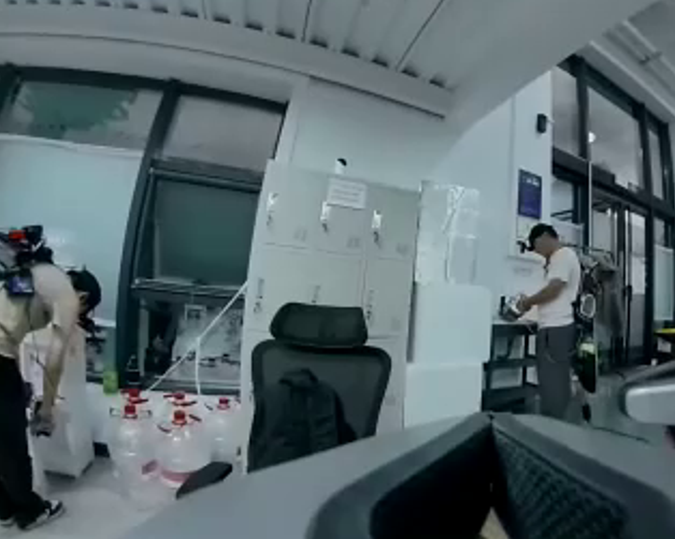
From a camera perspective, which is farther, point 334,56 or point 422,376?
point 334,56

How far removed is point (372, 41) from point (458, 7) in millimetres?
699

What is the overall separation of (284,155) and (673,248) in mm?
5907

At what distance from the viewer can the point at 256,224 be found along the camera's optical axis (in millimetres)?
1813

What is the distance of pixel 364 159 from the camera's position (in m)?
2.383

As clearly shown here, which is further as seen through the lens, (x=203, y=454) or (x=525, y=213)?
(x=525, y=213)

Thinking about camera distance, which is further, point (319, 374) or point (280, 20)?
point (280, 20)

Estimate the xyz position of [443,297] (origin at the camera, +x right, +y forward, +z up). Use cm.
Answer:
(63.3, 191.5, -17.7)

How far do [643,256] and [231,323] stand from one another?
5250mm

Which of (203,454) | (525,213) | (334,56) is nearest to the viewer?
(203,454)

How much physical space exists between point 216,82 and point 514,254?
2.832 metres

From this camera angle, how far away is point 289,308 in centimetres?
129.9

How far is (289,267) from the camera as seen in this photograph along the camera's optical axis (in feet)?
6.003

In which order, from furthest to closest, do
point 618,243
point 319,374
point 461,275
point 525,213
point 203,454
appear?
point 618,243 → point 525,213 → point 461,275 → point 203,454 → point 319,374

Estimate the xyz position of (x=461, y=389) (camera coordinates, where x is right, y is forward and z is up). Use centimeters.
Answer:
(72.7, 188.0, -77.6)

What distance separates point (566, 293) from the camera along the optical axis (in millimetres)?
1746

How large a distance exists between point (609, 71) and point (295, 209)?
16.550ft

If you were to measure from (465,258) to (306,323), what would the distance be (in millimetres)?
1240

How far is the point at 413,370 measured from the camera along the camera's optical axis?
1871mm

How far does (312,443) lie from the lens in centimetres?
97.5

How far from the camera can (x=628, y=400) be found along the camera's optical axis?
139 mm

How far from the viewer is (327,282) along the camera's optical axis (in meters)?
1.855

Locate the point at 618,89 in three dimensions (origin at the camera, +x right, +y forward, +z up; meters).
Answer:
(4.143, 3.368, 3.013)
